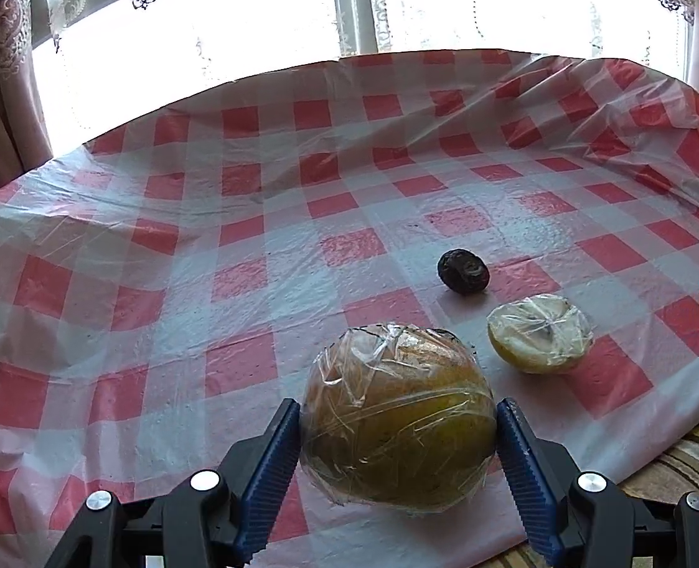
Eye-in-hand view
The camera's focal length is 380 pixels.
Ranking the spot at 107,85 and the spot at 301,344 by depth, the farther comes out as the spot at 107,85.
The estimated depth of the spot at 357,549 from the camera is 6.1 in.
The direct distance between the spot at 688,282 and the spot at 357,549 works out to 13.7 in.
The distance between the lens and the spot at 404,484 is 3.5 in.
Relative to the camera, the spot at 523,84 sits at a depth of 21.8 in.
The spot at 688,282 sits 9.9 in from the camera.
